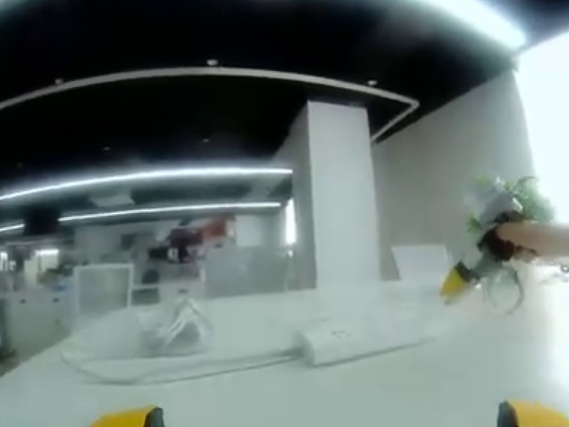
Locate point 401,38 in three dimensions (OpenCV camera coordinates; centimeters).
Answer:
(92.6, -155.8, 219.3)

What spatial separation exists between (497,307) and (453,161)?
2.595 m

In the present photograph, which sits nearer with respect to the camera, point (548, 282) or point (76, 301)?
point (548, 282)

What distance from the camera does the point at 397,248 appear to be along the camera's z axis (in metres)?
1.627

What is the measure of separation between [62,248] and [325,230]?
13.080 ft

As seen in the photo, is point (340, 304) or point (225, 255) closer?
point (340, 304)

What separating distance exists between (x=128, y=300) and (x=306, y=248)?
2106mm

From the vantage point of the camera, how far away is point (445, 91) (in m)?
2.643

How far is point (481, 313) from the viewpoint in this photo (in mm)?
451

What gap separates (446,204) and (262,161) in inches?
112.90

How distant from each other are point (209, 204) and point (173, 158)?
930mm

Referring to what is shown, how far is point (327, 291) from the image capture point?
0.983 metres

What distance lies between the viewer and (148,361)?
0.354 m

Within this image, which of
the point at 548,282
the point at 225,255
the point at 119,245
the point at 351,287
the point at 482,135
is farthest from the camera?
the point at 119,245

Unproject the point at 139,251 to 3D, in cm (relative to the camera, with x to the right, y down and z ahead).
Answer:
(-219.2, 48.1, 424.1)

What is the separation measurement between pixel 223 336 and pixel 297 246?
10.695 feet

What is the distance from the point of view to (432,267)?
5.207 feet

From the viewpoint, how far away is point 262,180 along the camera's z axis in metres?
4.844

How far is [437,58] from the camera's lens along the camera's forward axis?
233.8 centimetres

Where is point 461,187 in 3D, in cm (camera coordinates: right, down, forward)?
(166.3, -30.8, 258.6)

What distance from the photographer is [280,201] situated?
4919mm

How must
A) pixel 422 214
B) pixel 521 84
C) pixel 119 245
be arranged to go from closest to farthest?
pixel 521 84 → pixel 422 214 → pixel 119 245

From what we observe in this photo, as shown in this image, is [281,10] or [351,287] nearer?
[351,287]
